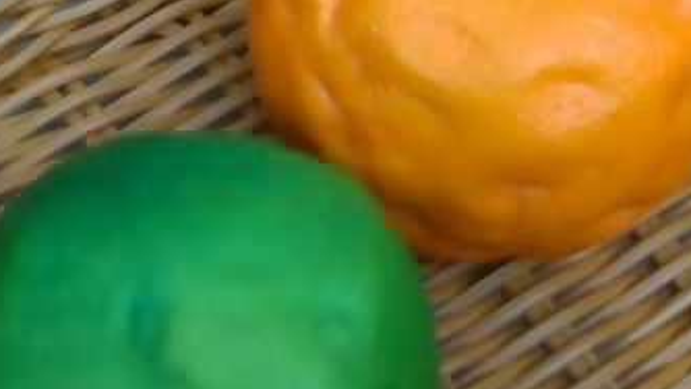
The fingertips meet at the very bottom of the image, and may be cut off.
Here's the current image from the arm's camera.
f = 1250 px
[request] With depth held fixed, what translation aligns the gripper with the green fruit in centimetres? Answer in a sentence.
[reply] The offset is 1.1 cm left and 0.8 cm up.
